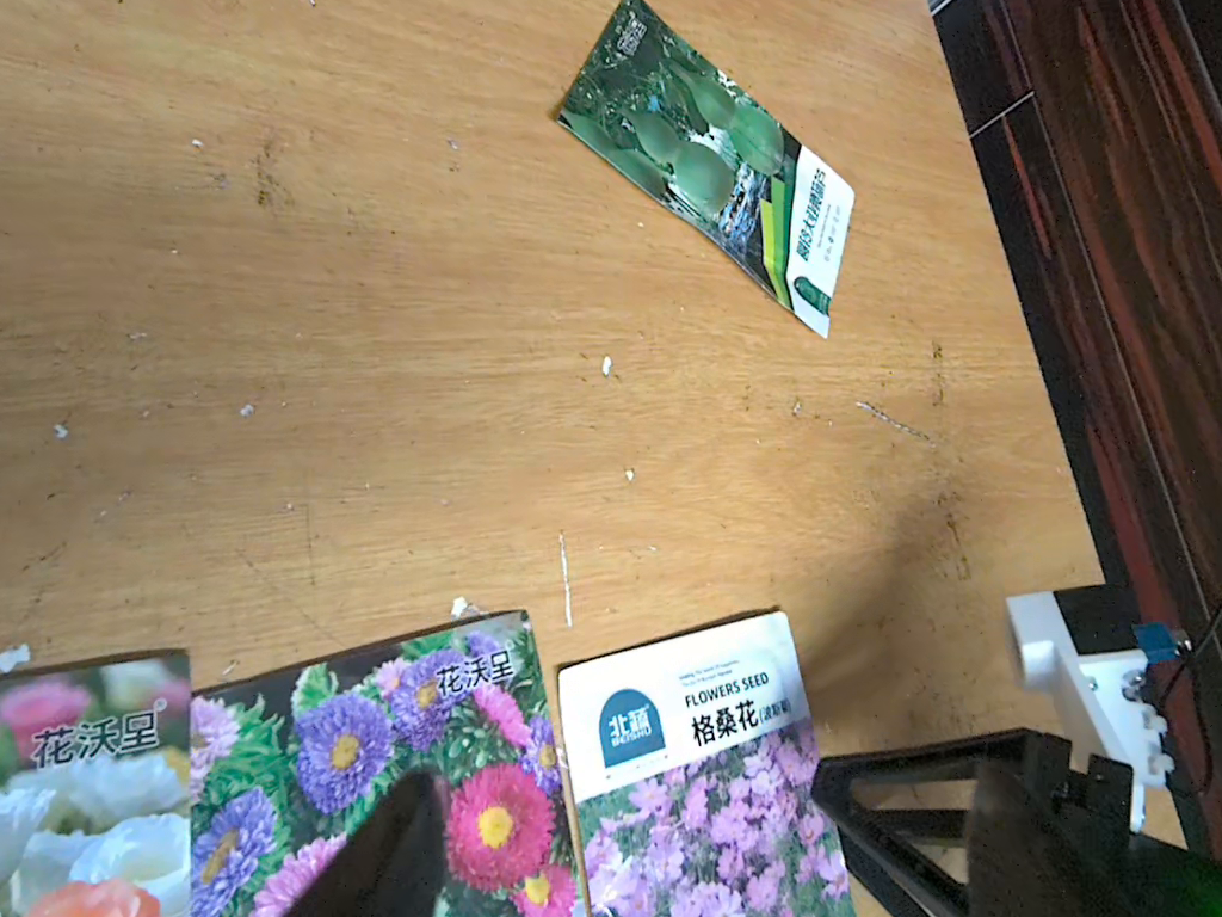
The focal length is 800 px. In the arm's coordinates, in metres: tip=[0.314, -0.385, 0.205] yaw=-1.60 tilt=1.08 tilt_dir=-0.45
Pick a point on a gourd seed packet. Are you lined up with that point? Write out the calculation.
Gourd seed packet: pixel (665, 116)
Where the gripper would land if lowered vertically: (284, 791)
Error right in the picture ≈ 0.119 m
Error up in the picture ≈ 0.289 m
Picture right, in the arm's axes = (cos(yaw), sin(yaw)) = (cos(-1.60), sin(-1.60)) = (-0.029, -1.000)
Picture up, in the arm's axes = (-sin(yaw), cos(yaw)) = (1.000, -0.029)
Move = error right · picture right + error up · picture up = 0.119 · (-0.029, -1.000) + 0.289 · (1.000, -0.029) = (0.286, -0.127) m
New position = tip + move = (0.314, -0.385) + (0.286, -0.127) = (0.600, -0.512) m
Distance to move = √(0.286² + (-0.127)²) = 0.313 m
Lined up (within 0.02 m)? 0.313 ≥ 0.02, so no
